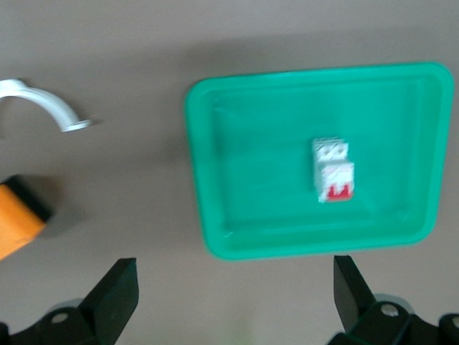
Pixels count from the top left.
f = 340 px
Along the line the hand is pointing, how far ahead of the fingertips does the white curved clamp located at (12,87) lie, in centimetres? 25.0 cm
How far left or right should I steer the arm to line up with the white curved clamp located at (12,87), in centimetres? 28.2 cm left
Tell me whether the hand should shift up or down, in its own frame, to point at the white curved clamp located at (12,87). up
